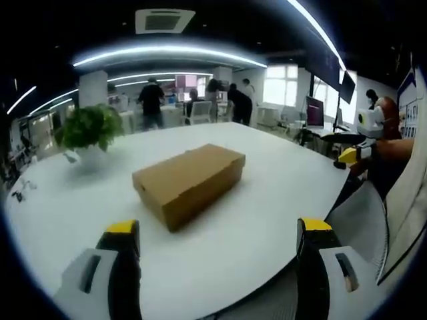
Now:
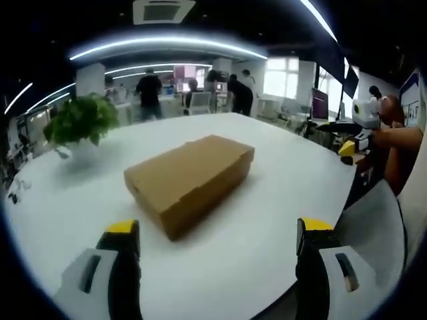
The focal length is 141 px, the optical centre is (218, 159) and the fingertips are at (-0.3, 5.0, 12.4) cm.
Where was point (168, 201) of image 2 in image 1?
[169, 196]
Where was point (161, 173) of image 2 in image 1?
[164, 175]
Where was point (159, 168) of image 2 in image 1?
[162, 171]
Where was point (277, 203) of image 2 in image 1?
[267, 203]
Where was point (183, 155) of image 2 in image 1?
[182, 161]
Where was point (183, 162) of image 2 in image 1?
[182, 167]
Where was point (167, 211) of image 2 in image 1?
[168, 204]
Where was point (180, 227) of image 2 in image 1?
[179, 220]
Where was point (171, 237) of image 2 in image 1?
[171, 229]
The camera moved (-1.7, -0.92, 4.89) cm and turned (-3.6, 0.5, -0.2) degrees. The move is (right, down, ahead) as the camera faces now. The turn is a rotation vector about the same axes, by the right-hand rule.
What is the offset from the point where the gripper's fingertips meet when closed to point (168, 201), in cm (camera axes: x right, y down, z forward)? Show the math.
In image 1: (169, 196)
Lens distortion: small
With the camera's turn undone = (169, 196) rotated by (3.6, -0.5, 0.2) degrees = (168, 187)
Shift in y = 187 - 201 = -14 px
Pixels from centre = 187 - 159 = 28 px
Depth = (focal length * move down - pixels from centre * move ahead) / shift = (141 * (-0.92) - 28 * 4.89) / (-14) = (-129.72 - 136.92) / (-14) = -266.64 / (-14) = 19.0 cm
Right of the camera ≈ -7.3 cm
Down from the camera ≈ 6.2 cm
Offset = (right, down, depth) - fingertips = (-7.3, 6.2, 19.0) - (-0.3, 5.0, 12.4) = (-7.0, 1.2, 6.6) cm
Would closing now pinch that exact spot? no
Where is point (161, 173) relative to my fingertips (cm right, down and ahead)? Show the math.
In image 1: (164, 175)
Lens distortion: small
With the camera's turn undone = (164, 175) rotated by (3.6, -0.5, 0.2) degrees = (163, 166)
Shift in y = 166 - 173 = -7 px, too small to triangulate
Depth by eye ≈ 25.5 cm
Right of the camera ≈ -10.9 cm
Down from the camera ≈ 2.8 cm
Offset = (right, down, depth) - fingertips = (-10.9, 2.8, 25.5) - (-0.3, 5.0, 12.4) = (-10.6, -2.2, 13.1) cm
Would closing now pinch that exact spot? no
